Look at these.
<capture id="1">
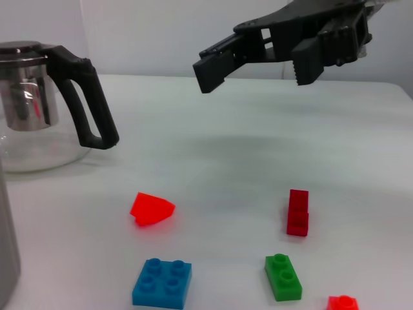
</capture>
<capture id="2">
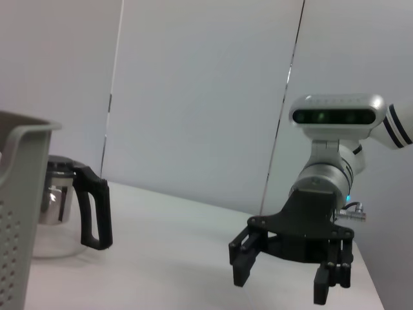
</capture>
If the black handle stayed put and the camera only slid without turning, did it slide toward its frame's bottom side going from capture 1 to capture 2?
no
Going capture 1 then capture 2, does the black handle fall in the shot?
yes
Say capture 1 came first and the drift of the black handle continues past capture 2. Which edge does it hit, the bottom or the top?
the bottom
